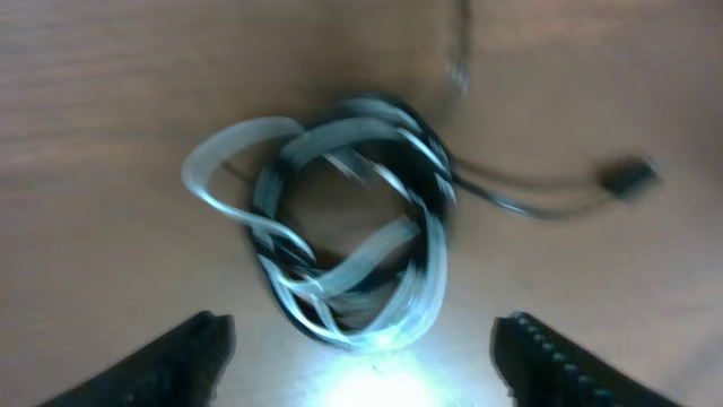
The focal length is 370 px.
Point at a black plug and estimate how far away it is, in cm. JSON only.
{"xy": [628, 176], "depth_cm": 21.1}
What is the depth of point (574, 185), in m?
0.209
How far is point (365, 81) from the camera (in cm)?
20.7
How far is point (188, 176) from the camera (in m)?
0.198
